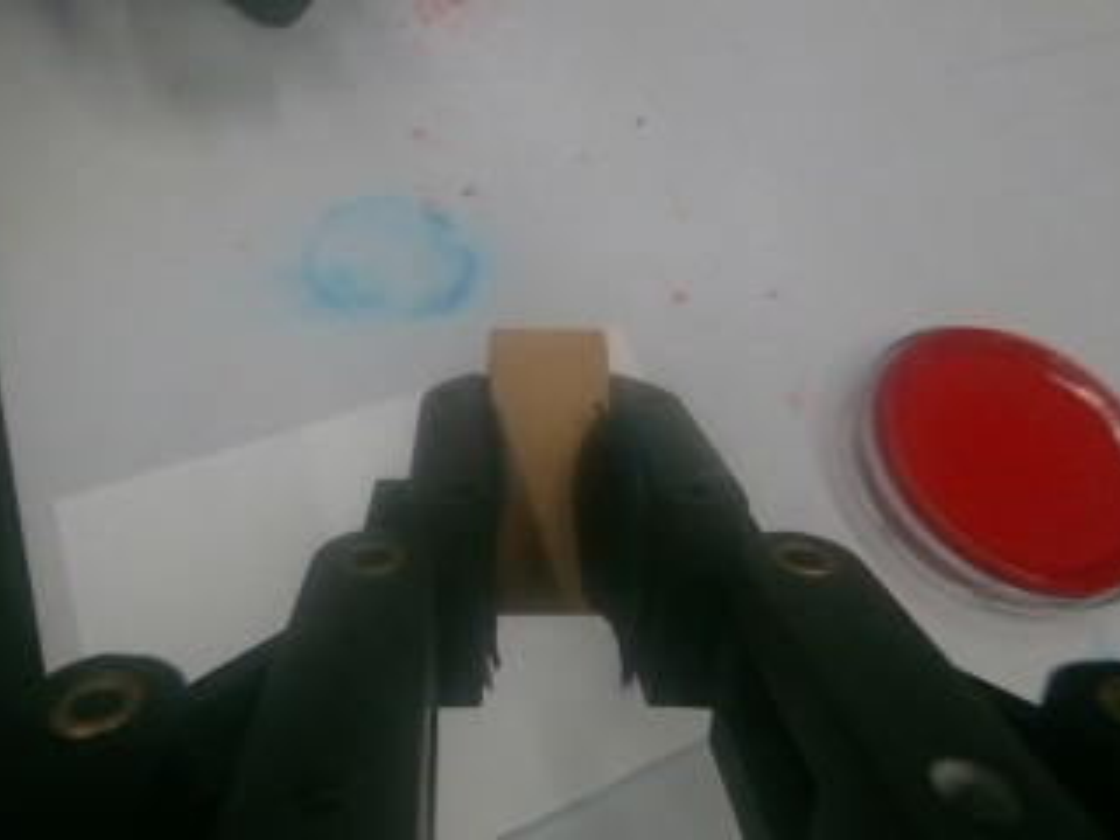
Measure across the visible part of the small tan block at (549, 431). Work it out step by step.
Physical size ≈ 3.6 cm
Edges: (549, 330), (549, 610)
Apparent size = 610 - 330 = 280 px
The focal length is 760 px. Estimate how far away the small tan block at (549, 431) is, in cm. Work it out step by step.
Depth = focal length * physical size / apparent size = 760 * 3.6 / 280 = 9.8 cm
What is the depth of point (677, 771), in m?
0.161
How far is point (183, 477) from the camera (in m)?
0.182
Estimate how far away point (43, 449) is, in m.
0.181
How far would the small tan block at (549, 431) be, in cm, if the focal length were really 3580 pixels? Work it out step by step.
Depth = focal length * physical size / apparent size = 3580 * 3.6 / 280 = 46.0 cm
